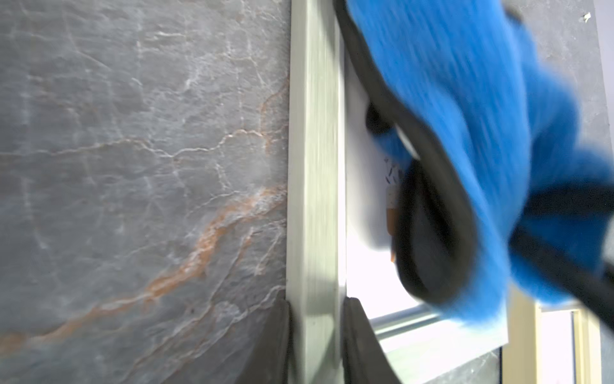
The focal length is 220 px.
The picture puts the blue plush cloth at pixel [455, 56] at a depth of 3 inches.
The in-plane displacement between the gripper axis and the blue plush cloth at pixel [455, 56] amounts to 2 inches to the right and 4 inches up.
